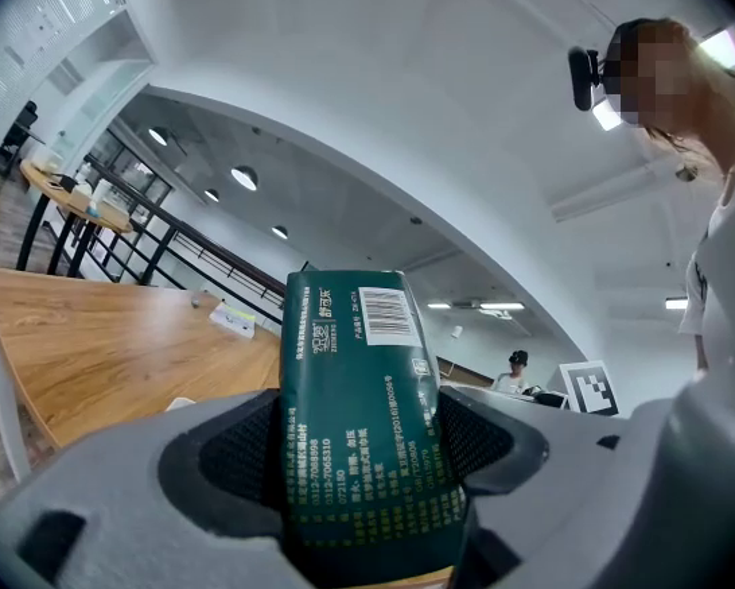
Query: Not the pixel distance, the real one: how far is pixel (240, 219) from pixel (424, 306)? I need it in feet. A rough figure will do. Leave out the unit.
Result: 25
Query: Which is at less depth: pixel (296, 107) or pixel (240, 219)?
Result: pixel (296, 107)
Query: Can you tell me whether pixel (532, 321) or pixel (424, 306) is closer to the camera?
Result: pixel (532, 321)
Query: Please identify which of pixel (505, 229) and pixel (193, 384) is nearest the camera.
Result: pixel (193, 384)
